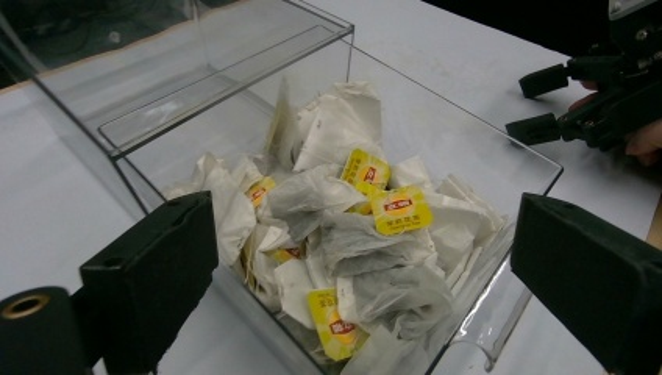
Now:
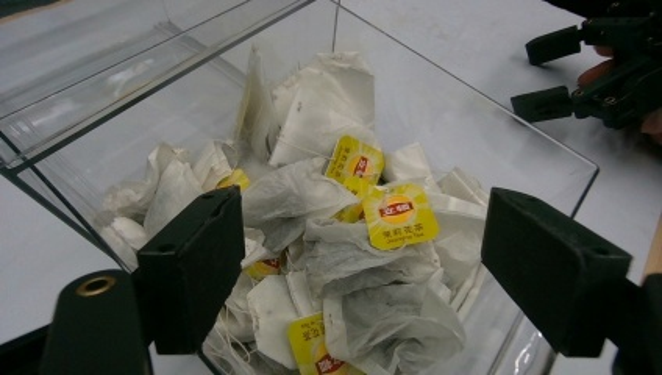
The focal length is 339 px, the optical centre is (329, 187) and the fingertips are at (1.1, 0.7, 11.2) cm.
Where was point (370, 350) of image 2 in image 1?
[376, 318]
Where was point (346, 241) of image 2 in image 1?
[356, 227]
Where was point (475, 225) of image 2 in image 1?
[464, 218]
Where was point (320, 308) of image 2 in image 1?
[334, 284]
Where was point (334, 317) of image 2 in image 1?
[346, 292]
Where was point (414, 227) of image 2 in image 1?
[412, 217]
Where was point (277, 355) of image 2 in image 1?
[298, 317]
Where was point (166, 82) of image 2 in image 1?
[210, 105]
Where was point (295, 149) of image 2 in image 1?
[315, 158]
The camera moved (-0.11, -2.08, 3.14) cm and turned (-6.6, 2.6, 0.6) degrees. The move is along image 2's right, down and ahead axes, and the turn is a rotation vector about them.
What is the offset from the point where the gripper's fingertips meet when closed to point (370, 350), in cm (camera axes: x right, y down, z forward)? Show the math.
In image 1: (376, 318)
Lens distortion: small
Without the rotation = (376, 318) rotated by (6.6, -2.6, -0.6) degrees = (360, 274)
Shift in y = 274 - 350 = -76 px
Pixels from centre = 274 - 187 = 87 px
Depth = (focal length * move down - pixels from centre * move ahead) / shift = (339 * (-2.08) - 87 * 3.14) / (-76) = (-705.12 - 273.18) / (-76) = -978.3 / (-76) = 12.9 cm
Right of the camera = (x - centre x) * depth / focal length = (370 - 329) * 12.9 / 339 = 1.6 cm
Down from the camera = (y - centre y) * depth / focal length = (350 - 187) * 12.9 / 339 = 6.2 cm
Offset = (right, down, depth) - fingertips = (1.6, 6.2, 12.9) - (1.1, 0.7, 11.2) = (0.5, 5.5, 1.7) cm
Is that point where the fingertips would close? no
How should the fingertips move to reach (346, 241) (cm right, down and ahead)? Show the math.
In image 1: (356, 227)
Lens distortion: small
Without the rotation = (356, 227) rotated by (6.6, -2.6, -0.6) degrees = (341, 188)
Shift in y = 188 - 241 = -53 px
Pixels from centre = 188 - 187 = 1 px
Depth = (focal length * move down - pixels from centre * move ahead) / shift = (339 * (-2.08) - 1 * 3.14) / (-53) = (-705.12 - 3.14) / (-53) = -708.26 / (-53) = 13.4 cm
Right of the camera = (x - centre x) * depth / focal length = (346 - 329) * 13.4 / 339 = 0.7 cm
Down from the camera = (y - centre y) * depth / focal length = (241 - 187) * 13.4 / 339 = 2.1 cm
Offset = (right, down, depth) - fingertips = (0.7, 2.1, 13.4) - (1.1, 0.7, 11.2) = (-0.4, 1.4, 2.2) cm
Is that point where the fingertips would close? no
